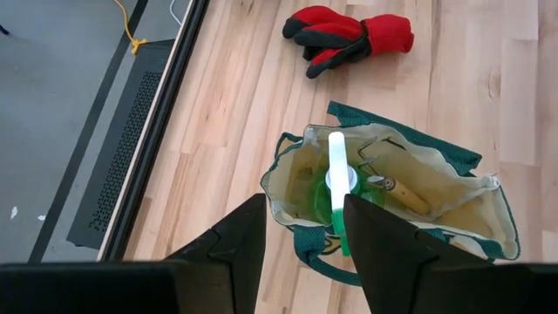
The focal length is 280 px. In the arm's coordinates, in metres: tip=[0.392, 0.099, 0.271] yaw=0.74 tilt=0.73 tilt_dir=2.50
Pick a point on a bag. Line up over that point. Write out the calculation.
Bag: pixel (467, 219)
Spot straight below the gripper: (321, 238)
Offset right in the image ≈ 0.121 m
Offset up in the image ≈ 0.015 m
Image right, in the arm's axes = (cos(yaw), sin(yaw)) = (cos(0.74), sin(0.74)) = (0.738, 0.674)
Image up, in the arm's axes = (-sin(yaw), cos(yaw)) = (-0.674, 0.738)
Move = offset right × image right + offset up × image up = 0.121 × (0.738, 0.674) + 0.015 × (-0.674, 0.738) = (0.079, 0.093) m
New position = tip + move = (0.392, 0.099) + (0.079, 0.093) = (0.471, 0.192) m
Length of the move = √(0.079² + 0.093²) = 0.122 m
Lined up before moving (within 0.02 m)? 0.122 ≥ 0.02, so no
